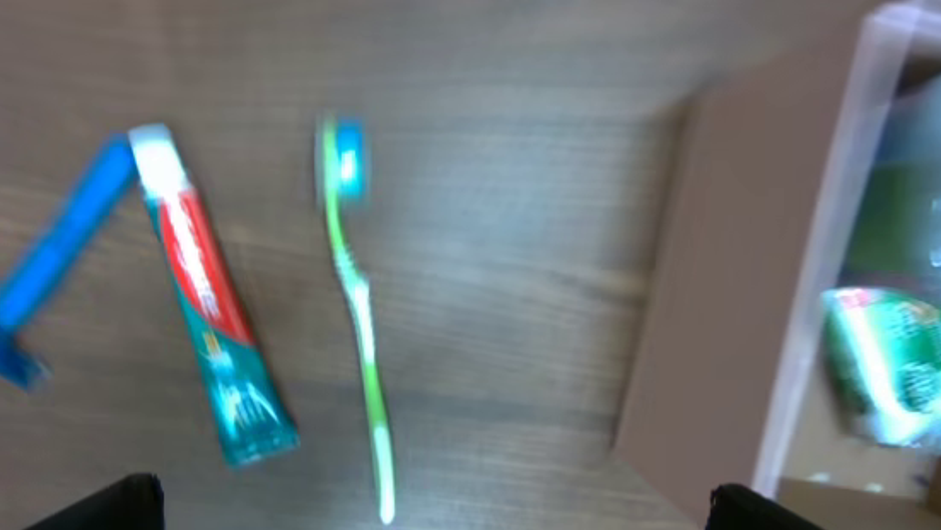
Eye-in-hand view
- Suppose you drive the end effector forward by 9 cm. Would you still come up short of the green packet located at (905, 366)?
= yes
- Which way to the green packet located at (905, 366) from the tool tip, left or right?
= right
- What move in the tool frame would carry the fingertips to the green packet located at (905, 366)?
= right 22.4 cm / down 6.9 cm / forward 15.3 cm
